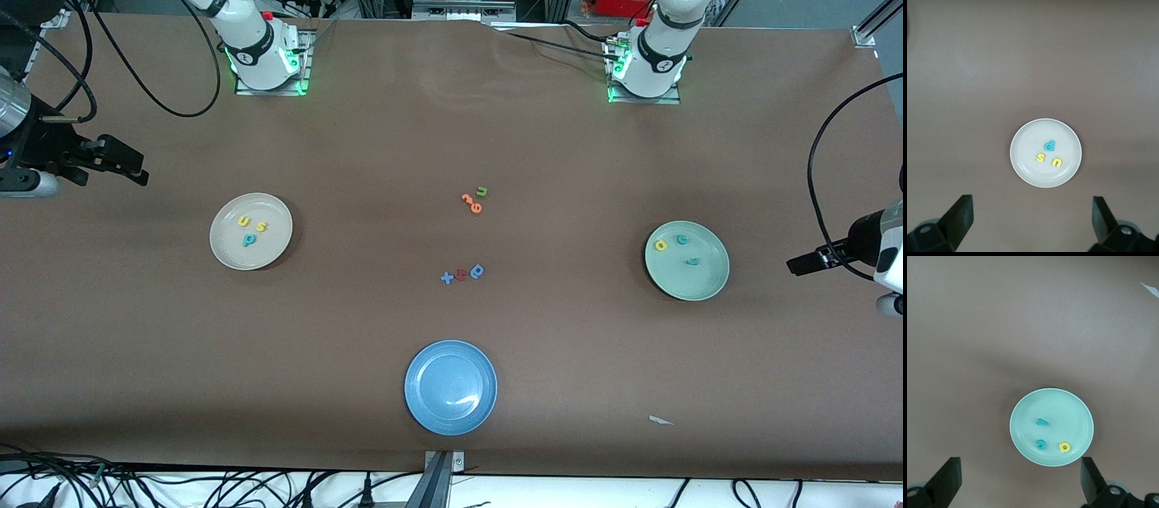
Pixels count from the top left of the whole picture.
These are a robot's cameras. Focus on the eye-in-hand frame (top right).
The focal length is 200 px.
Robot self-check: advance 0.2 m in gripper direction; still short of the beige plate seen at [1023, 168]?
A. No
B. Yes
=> B
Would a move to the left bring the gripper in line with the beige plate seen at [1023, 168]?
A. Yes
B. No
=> A
